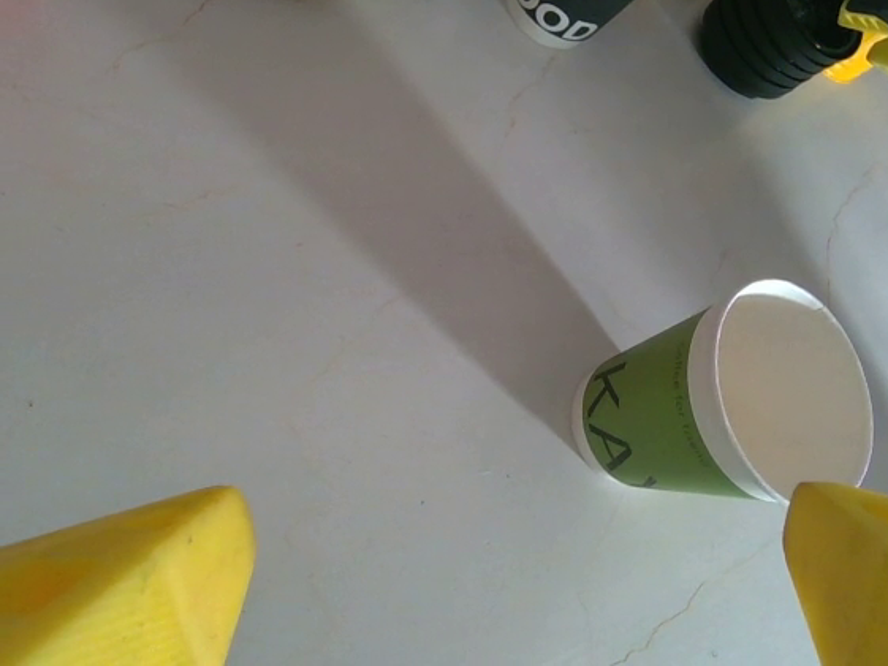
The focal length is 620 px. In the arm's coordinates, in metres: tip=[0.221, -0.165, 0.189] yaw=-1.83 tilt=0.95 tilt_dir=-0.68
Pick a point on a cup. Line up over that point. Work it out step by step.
Cup: at (740, 404)
Going straight down, the gripper lands at: (288, 530)
Gap right in the picture ≈ 0.190 m
Gap up in the picture ≈ 0.056 m
Picture right, in the arm's axes = (cos(yaw), sin(yaw)) = (cos(-1.83), sin(-1.83)) = (-0.256, -0.967)
Picture up, in the arm's axes = (-sin(yaw), cos(yaw)) = (0.967, -0.256)
Move = gap right * picture right + gap up * picture up = 0.190 * (-0.256, -0.967) + 0.056 * (0.967, -0.256) = (0.006, -0.198) m
Target = tip + move = (0.221, -0.165) + (0.006, -0.198) = (0.227, -0.363) m
Length of the move = sqrt(0.006^2 + (-0.198)^2) = 0.198 m
Lined up before moving (within 0.02 m)? 0.198 >= 0.02, so no
